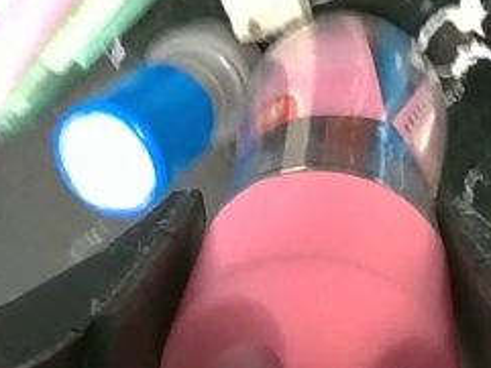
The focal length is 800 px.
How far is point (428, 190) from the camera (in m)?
0.14
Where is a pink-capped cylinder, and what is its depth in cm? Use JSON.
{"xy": [312, 350], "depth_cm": 10.1}
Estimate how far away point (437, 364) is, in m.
0.11
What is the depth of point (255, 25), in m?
0.21
